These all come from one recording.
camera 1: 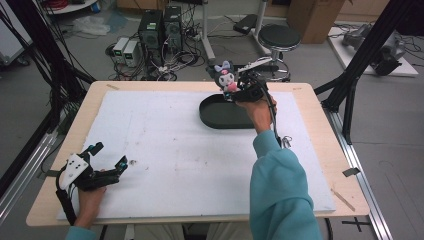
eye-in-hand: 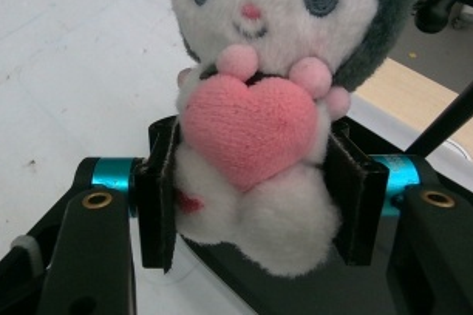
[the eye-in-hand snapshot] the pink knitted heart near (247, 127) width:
28 millimeters
